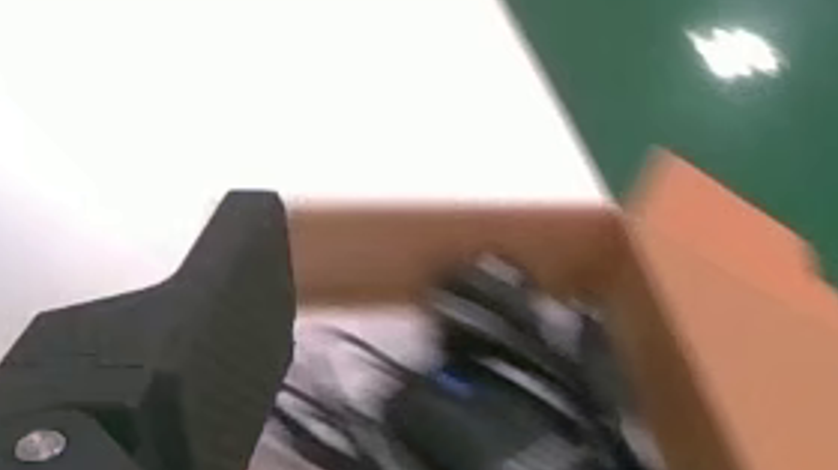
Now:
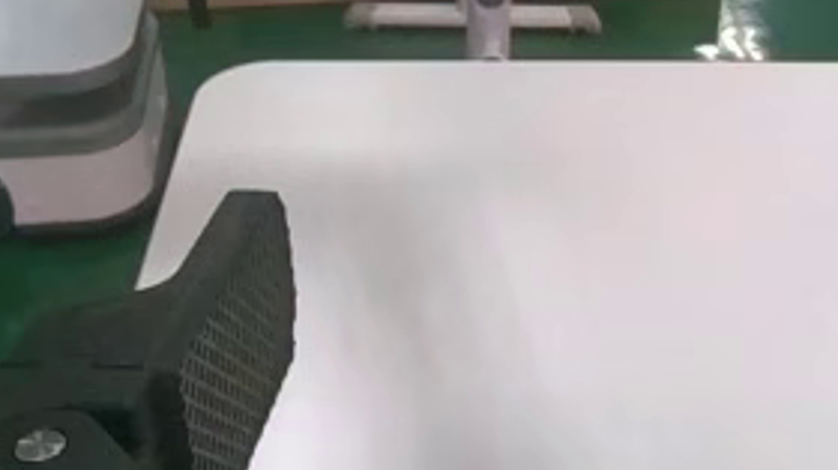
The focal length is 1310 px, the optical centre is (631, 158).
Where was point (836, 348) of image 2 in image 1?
[162, 95]
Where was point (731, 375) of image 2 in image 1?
[33, 122]
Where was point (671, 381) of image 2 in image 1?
out of view
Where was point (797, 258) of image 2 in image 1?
[139, 5]
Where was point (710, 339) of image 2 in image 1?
[16, 85]
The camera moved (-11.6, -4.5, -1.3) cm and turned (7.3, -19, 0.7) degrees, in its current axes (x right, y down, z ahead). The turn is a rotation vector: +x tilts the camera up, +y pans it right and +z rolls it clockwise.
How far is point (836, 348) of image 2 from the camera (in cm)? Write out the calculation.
In image 1: (162, 95)
Lens distortion: small
Without the rotation = (162, 95) rotated by (-7.3, 19, -0.7) degrees = (615, 265)
Shift in x = 615 − 836 = -221 px
Pixels from centre = 615 − 631 = -16 px
Depth = (focal length × move right − pixels from centre × move ahead) ÷ shift = (1310 × (-11.6) − (-16) × (-1.3)) ÷ (-221) = (-15196 − 20.8) ÷ (-221) = -15216.8 ÷ (-221) = 68.9 cm
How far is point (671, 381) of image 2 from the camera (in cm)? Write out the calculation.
In image 1: out of view, so can't triangulate
Depth by eye ≈ 66.0 cm
